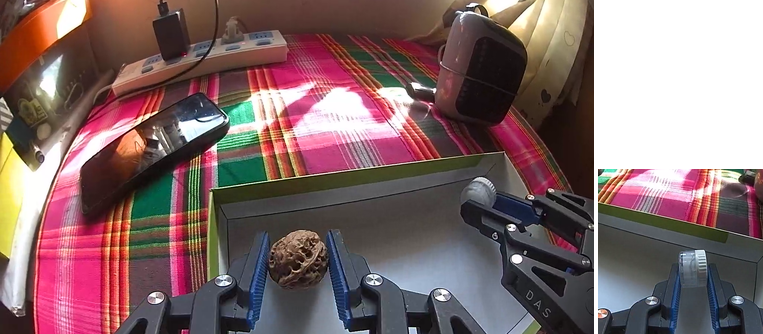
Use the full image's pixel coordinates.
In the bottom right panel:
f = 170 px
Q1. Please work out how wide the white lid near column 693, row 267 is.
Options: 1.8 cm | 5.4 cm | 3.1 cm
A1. 1.8 cm

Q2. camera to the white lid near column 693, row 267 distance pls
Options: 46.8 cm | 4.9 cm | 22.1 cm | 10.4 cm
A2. 10.4 cm

